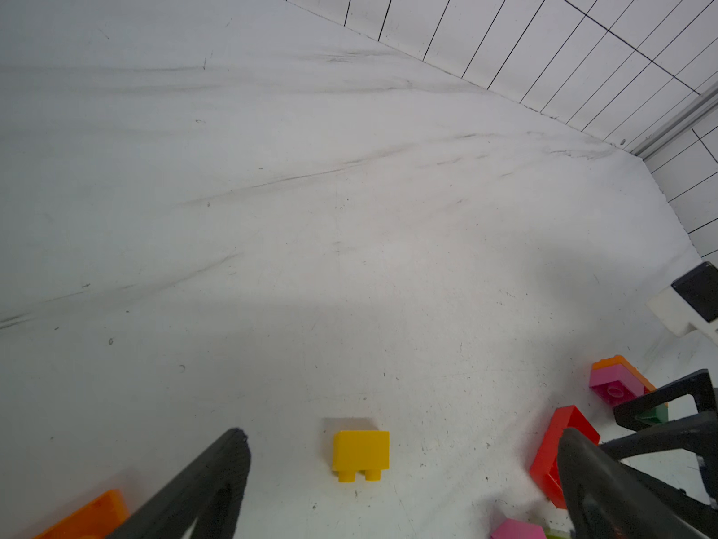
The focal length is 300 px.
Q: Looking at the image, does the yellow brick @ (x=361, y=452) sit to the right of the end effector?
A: no
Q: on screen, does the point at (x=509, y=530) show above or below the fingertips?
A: below
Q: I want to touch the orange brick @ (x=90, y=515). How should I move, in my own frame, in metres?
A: 0.129 m left, then 0.053 m down, then 0.007 m forward
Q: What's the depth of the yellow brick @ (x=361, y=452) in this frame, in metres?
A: 0.176 m
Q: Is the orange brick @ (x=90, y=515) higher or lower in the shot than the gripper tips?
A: lower
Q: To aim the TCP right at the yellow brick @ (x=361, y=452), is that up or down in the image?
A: down
